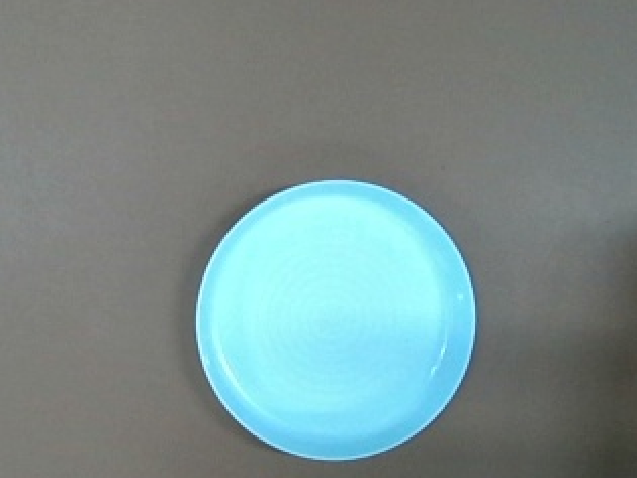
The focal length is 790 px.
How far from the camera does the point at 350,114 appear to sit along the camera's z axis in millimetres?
548

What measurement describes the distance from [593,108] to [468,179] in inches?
3.88

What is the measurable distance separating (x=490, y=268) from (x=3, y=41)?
14.38 inches

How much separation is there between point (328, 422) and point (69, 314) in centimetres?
19.1

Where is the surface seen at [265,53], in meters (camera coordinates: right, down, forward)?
(-0.037, -0.124, 0.540)

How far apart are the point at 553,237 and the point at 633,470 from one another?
17.4 centimetres

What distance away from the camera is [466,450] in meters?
0.556

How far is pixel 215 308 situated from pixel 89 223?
0.337 ft

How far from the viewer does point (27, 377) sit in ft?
1.667

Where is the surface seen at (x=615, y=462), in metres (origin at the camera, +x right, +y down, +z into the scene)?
(0.206, 0.157, 0.572)

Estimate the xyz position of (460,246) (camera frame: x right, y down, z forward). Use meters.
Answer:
(0.095, 0.006, 0.559)

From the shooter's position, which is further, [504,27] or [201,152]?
[504,27]

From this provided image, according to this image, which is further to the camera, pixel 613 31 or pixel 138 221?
pixel 613 31

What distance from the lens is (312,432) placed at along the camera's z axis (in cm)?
53.2

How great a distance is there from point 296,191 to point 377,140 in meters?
0.071

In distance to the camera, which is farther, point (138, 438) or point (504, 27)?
point (504, 27)

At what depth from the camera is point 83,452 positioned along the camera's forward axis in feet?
1.684

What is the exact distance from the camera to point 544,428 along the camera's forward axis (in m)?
0.565

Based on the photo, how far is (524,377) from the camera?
0.564m

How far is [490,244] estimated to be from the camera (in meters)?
0.562

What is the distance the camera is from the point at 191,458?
52.5 cm
